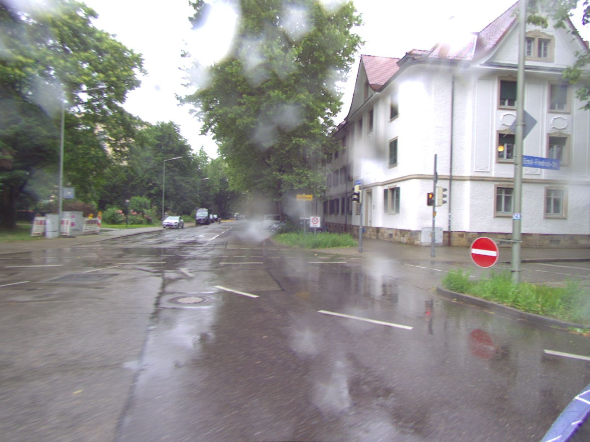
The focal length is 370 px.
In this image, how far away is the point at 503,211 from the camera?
20972 millimetres

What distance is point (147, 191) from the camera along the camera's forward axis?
2414 inches

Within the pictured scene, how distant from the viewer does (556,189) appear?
21370 millimetres

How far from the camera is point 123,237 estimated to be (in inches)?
963

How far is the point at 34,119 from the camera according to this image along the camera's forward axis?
22677 mm

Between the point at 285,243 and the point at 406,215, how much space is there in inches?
289

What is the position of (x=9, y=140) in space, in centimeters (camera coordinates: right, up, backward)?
(-1528, 415, -1941)

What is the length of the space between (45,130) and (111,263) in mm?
15913

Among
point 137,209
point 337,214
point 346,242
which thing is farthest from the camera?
point 137,209

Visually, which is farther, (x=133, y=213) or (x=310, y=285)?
(x=133, y=213)

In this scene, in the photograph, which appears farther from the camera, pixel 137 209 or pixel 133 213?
pixel 137 209

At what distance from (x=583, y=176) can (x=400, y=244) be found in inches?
455

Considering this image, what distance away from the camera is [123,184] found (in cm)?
5908

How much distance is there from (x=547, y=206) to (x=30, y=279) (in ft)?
79.6

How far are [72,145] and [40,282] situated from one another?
64.2 ft

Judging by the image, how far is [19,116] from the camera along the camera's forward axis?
2026cm

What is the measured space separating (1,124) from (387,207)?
22843mm

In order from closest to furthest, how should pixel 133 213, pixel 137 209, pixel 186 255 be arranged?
pixel 186 255
pixel 133 213
pixel 137 209

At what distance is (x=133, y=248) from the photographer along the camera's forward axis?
1700 cm

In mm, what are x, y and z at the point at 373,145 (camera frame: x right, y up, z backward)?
(5666, 5269, -26454)

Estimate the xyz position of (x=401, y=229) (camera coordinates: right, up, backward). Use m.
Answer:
(6.40, -0.50, -21.99)

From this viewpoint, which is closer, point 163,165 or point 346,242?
point 346,242

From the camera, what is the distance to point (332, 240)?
2051cm
